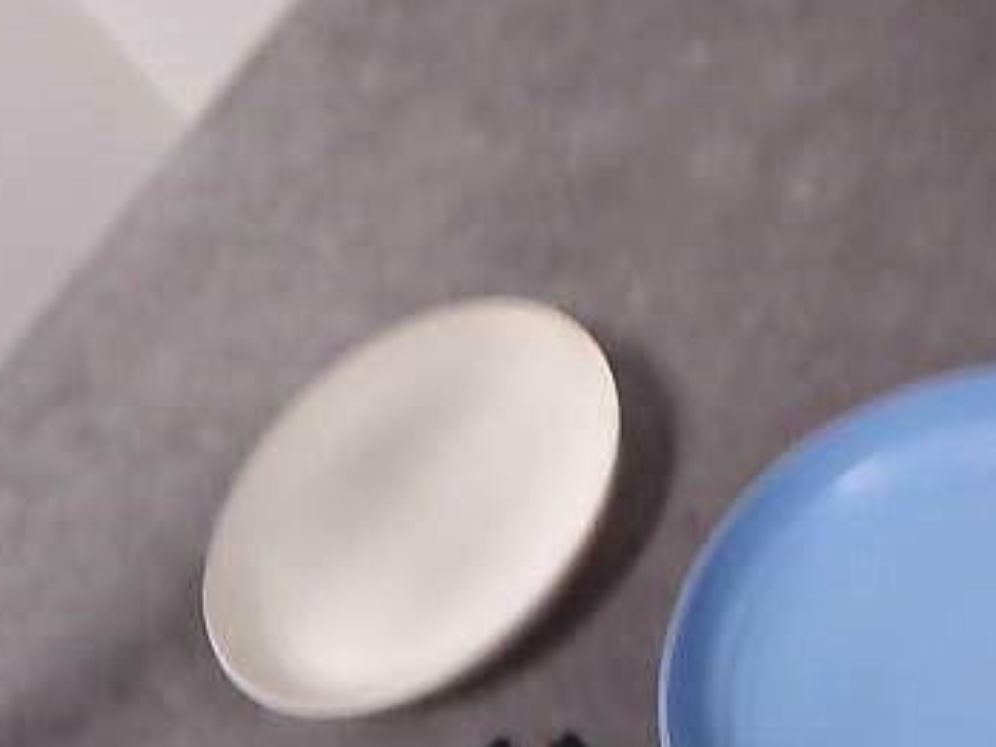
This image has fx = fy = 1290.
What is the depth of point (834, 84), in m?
0.577
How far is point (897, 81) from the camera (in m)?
0.557
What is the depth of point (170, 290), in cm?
77.6
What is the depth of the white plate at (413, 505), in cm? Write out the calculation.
Real size ≈ 19.5 cm
Opposite edges: (238, 684), (588, 334)
Size in pixels = √((588 − 238)² + (684 − 334)²) = 495 px
Distance = focal length × real size ÷ size in pixels = 1290 × 19.5 ÷ 495 = 50.8 cm
